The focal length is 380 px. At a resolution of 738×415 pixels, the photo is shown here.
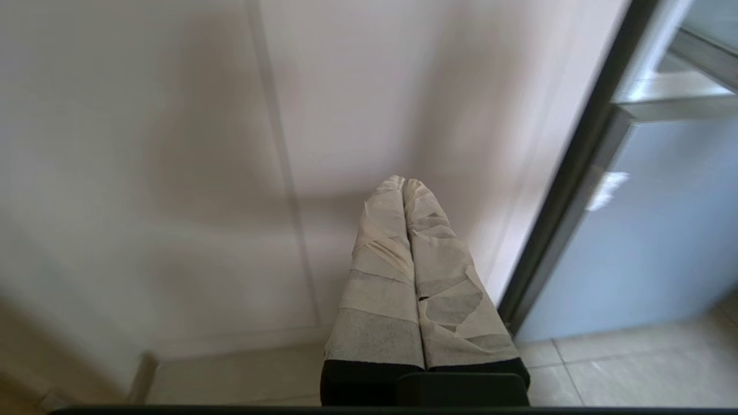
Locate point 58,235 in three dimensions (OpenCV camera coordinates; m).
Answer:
(-0.557, 0.044, 0.674)

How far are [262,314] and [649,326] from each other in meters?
1.183

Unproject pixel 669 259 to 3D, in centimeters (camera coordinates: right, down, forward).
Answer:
(71.6, 11.7, 89.3)

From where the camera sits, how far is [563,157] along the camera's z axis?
732 millimetres

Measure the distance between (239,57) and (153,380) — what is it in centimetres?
98.3

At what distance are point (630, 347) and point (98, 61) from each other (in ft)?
4.759

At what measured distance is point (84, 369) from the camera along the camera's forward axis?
0.778 metres

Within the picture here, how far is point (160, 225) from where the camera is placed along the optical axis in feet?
2.302

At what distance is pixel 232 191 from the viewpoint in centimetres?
67.1

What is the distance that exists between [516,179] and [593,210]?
6.05 inches

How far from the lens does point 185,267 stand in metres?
0.795

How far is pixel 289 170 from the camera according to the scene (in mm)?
658

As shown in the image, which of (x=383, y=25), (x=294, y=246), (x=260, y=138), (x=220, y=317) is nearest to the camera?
(x=383, y=25)

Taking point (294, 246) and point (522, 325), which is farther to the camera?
point (522, 325)

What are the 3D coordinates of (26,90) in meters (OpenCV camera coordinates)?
(-0.451, -0.158, 0.497)

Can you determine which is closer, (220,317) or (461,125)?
(461,125)

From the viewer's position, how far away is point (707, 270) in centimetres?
95.9

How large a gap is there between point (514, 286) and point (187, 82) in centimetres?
91.9

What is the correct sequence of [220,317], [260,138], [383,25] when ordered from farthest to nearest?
[220,317] → [260,138] → [383,25]

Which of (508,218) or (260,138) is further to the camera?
(508,218)

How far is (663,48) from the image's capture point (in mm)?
580

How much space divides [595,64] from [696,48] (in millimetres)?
135

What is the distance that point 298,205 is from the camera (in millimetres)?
718
